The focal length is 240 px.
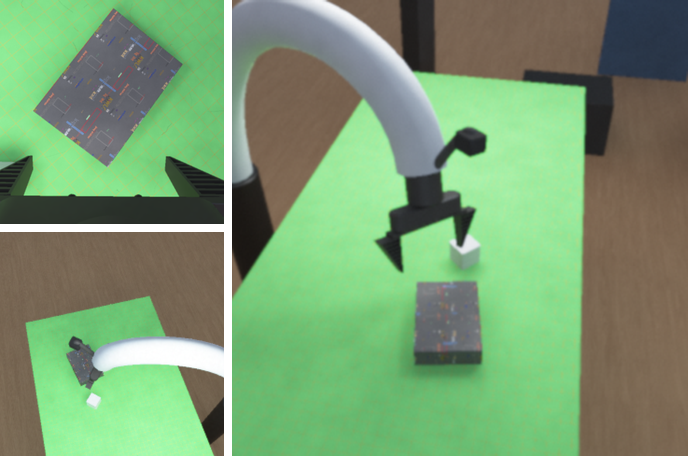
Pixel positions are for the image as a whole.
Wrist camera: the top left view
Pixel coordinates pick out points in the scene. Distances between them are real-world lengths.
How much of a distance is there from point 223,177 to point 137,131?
0.373ft

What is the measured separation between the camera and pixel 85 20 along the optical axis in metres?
0.259

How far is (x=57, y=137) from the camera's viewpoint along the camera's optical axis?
0.828 ft

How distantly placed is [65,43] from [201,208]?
0.201 meters

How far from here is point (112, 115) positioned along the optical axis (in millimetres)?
236

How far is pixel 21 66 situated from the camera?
0.799 feet

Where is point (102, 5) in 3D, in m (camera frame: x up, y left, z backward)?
(0.118, 0.011, -0.263)

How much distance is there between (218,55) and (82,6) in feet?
0.548

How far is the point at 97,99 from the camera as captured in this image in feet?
0.762

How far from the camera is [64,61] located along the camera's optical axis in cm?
25.4

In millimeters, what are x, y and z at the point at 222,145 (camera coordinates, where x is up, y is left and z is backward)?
(-37, -124, -296)

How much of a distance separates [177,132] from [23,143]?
0.170m

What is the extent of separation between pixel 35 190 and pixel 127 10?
0.219m

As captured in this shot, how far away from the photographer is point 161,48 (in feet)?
0.810

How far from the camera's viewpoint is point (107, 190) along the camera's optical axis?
265 mm

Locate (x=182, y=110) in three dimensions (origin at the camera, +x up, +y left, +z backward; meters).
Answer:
(0.002, -0.078, -0.285)

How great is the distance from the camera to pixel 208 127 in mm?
292
